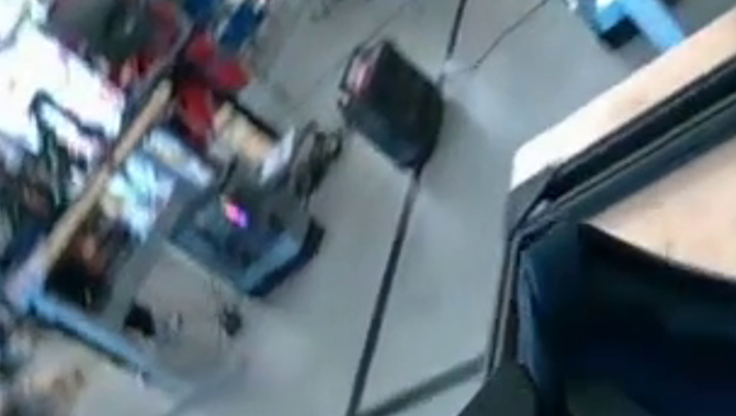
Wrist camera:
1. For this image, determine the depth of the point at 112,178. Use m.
4.14 m.
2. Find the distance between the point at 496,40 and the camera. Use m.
3.81 m.
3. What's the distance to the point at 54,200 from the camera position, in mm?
4308 mm.
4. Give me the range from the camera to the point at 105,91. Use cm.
463 cm.
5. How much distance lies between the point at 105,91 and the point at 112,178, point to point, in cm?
72 cm.
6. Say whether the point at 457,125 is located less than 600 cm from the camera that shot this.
Yes.
